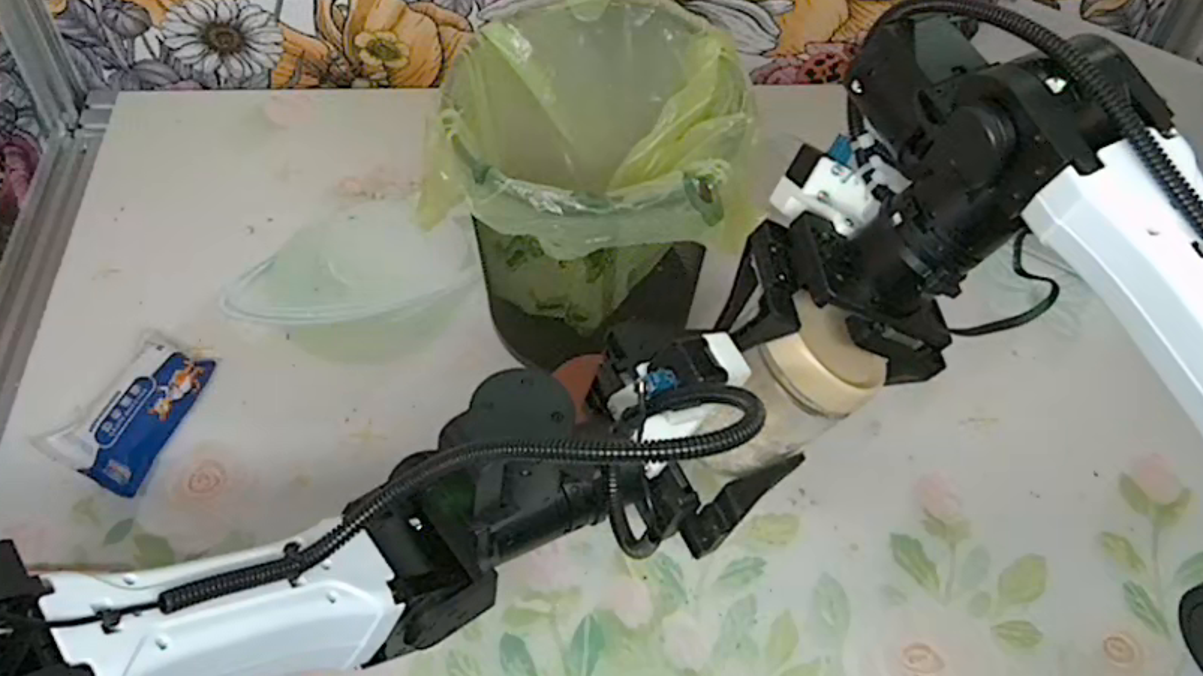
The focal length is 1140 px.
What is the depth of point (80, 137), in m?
1.24
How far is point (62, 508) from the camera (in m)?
0.94
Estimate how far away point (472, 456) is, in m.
0.58
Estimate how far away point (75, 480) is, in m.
0.93
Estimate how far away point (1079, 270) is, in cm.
53.0
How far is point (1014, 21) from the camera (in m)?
0.55
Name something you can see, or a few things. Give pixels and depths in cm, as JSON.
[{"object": "blue snack packet", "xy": [125, 430], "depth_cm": 94.8}, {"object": "green plastic bin liner", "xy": [577, 122], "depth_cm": 93.4}]
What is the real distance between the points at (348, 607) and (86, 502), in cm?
47.8
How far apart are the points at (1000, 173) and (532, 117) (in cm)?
46.9
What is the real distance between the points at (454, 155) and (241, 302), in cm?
35.3
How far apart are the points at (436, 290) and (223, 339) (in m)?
0.20
